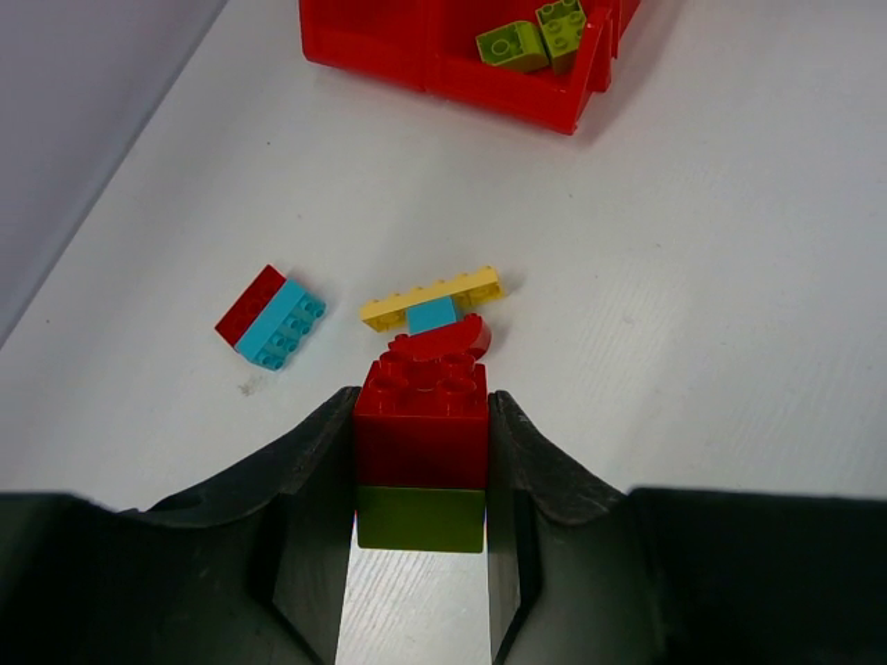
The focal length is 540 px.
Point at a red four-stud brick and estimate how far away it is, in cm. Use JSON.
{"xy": [420, 430], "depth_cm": 12.2}
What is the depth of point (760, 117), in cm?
35.3
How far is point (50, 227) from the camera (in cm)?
51.7
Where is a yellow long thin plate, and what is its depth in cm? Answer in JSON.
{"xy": [478, 288], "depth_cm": 35.3}
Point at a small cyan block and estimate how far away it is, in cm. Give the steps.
Pixel: (433, 316)
Endpoints: (406, 322), (457, 308)
Apparent size = sqrt((457 - 406)**2 + (322 - 308)**2) = 53 px
Physical size ~ 3.4 cm
Depth = focal length * physical size / apparent size = 540 * 3.4 / 53 = 34.6 cm
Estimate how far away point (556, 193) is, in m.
0.379
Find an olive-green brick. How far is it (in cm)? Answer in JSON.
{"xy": [420, 516], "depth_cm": 13.2}
